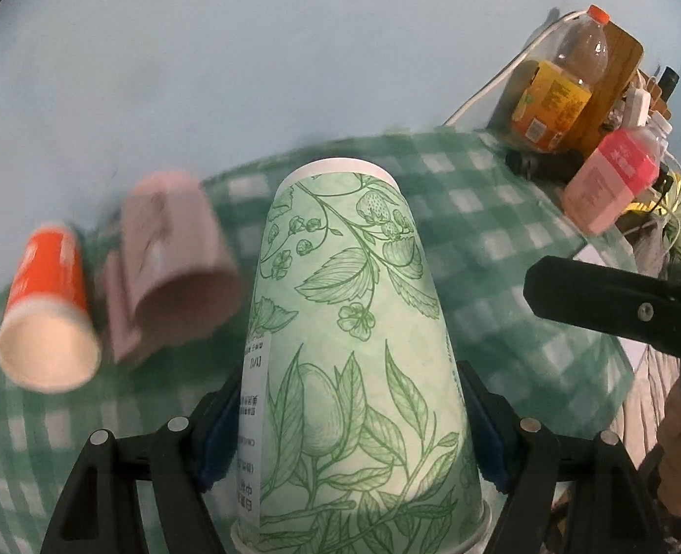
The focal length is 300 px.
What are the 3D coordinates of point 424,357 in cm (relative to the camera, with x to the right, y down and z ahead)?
(2.4, 2.3, 8.1)

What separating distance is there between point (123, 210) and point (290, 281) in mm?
161

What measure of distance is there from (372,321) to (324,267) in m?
0.023

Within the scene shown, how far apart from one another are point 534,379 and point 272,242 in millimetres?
228

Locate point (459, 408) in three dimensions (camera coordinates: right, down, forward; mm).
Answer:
(35, 39, 78)

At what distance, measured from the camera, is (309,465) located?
61 millimetres

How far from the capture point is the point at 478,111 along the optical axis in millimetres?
339

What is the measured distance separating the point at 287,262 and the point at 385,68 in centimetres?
25.0

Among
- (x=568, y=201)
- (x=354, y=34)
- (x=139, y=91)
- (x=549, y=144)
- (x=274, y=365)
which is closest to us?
(x=274, y=365)

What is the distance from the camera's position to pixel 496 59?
0.264 metres

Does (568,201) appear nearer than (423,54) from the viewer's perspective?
No

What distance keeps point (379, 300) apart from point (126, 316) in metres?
0.187

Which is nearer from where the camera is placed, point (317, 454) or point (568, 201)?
point (317, 454)

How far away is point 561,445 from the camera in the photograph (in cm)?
6.0

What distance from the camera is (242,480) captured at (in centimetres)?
6.8

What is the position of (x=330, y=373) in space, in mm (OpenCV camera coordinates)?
(-3, 24, 73)

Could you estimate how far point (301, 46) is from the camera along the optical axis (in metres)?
0.190

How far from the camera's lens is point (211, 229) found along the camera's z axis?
17.0cm

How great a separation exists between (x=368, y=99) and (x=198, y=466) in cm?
31.6

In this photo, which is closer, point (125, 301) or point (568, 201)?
point (125, 301)

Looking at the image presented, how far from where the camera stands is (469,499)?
6.1 cm

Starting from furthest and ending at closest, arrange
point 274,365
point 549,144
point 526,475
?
point 549,144 → point 274,365 → point 526,475

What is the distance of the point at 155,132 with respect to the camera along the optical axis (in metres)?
0.191
